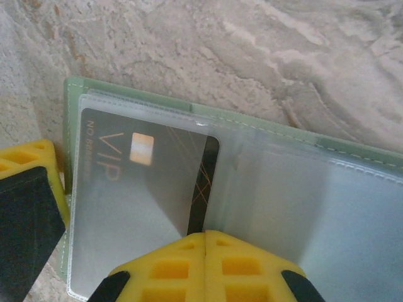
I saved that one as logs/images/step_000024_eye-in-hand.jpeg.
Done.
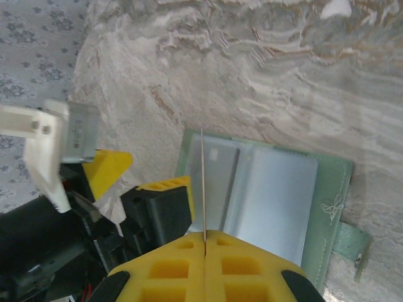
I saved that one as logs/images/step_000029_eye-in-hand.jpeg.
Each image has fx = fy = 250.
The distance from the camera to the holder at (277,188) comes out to 0.196 m.
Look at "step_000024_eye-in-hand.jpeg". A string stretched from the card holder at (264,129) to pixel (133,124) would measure 0.050 m.
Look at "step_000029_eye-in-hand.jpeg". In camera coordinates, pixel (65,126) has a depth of 0.159 m.
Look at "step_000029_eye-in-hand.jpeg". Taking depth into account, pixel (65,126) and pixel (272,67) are 0.169 m apart.
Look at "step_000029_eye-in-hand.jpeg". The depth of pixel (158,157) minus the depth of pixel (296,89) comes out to 0.109 m.
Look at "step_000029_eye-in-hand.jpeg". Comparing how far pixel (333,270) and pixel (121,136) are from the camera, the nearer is pixel (333,270).
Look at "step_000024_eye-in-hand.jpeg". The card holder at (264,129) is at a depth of 0.082 m.
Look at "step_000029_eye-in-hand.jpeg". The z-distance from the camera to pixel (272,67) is 0.212 m.
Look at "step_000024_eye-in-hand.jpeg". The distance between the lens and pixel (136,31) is 0.097 m.
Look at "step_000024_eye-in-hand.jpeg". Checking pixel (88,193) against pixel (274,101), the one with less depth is pixel (274,101).
